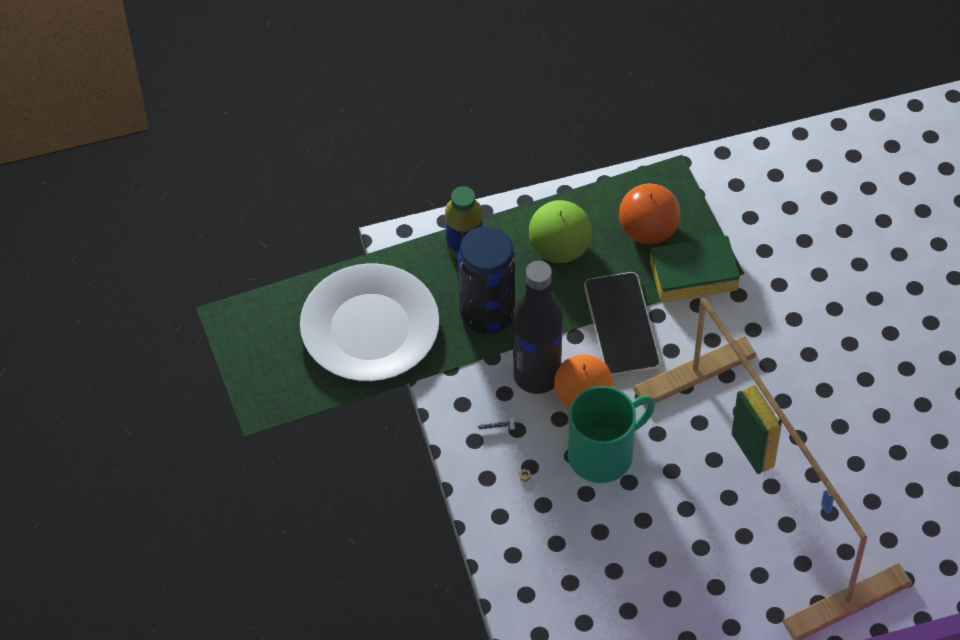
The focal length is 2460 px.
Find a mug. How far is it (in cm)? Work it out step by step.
Location: (604, 432)
Endpoints: (594, 482), (616, 389)
Span in the image = √((616 − 594)² + (482 − 389)²) = 96 px
Physical span ≈ 11.9 cm
Distance = focal length × physical span ÷ span in the image = 2460 × 11.9 ÷ 96 = 304.9 cm
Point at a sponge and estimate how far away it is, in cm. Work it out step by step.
Location: (756, 429)
Endpoints: (736, 398), (775, 459)
Span in the image = √((775 − 736)² + (459 − 398)²) = 72 px
Physical span ≈ 8.9 cm
Distance = focal length × physical span ÷ span in the image = 2460 × 8.9 ÷ 72 = 304.1 cm
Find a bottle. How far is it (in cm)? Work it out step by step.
Location: (461, 218)
Endpoints: (445, 222), (482, 222)
Span in the image = 482 − 445 = 37 px
Physical span ≈ 4.7 cm
Distance = focal length × physical span ÷ span in the image = 2460 × 4.7 ÷ 37 = 312.5 cm
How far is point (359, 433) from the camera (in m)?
3.989
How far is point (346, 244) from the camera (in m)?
4.189
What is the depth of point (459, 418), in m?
3.054
